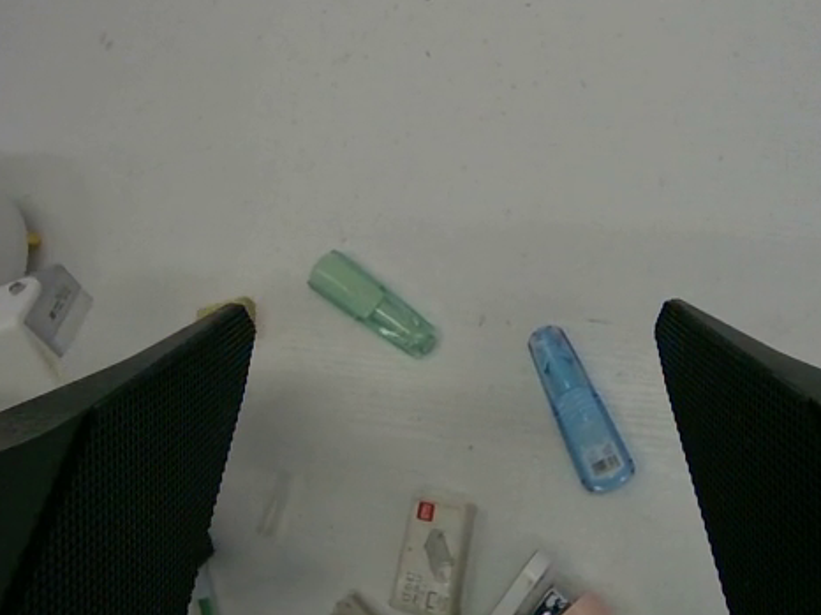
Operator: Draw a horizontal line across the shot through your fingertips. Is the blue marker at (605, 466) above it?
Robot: no
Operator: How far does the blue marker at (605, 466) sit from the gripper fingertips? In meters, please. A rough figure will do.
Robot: 0.22 metres
